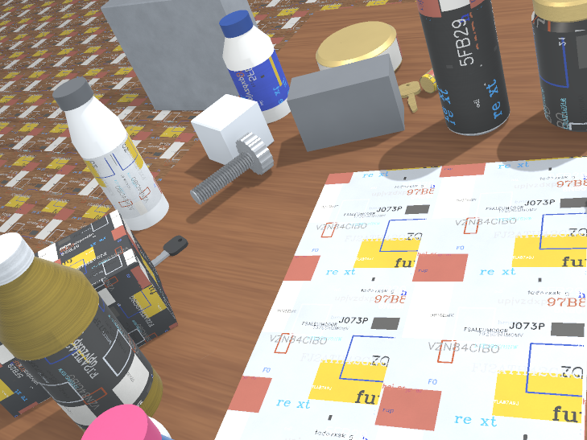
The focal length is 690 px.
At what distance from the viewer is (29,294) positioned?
1.272ft

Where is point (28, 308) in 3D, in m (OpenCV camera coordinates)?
(-0.148, 0.050, 0.388)

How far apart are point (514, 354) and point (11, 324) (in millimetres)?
287

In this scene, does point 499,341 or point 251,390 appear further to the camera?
point 251,390

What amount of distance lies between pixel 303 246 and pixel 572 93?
22.9 cm

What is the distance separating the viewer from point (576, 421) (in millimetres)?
356

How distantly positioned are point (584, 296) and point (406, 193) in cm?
16.9

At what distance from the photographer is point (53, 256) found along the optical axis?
1.692ft

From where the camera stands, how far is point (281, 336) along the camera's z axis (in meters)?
0.472

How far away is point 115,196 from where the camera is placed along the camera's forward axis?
0.607 m

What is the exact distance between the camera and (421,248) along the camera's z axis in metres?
0.489

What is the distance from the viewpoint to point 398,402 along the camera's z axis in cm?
40.1

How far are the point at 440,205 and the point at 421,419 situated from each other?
0.183m

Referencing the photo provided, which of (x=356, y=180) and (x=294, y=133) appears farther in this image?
(x=294, y=133)

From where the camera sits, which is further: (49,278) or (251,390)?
(251,390)

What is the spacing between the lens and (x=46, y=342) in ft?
1.288

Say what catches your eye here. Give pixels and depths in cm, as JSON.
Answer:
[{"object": "block", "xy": [347, 103], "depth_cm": 59.7}, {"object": "bottle", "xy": [111, 155], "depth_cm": 58.2}, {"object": "key", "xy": [411, 93], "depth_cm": 64.5}]

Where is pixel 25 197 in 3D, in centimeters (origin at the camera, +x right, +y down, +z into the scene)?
(-85.3, -7.2, 219.9)
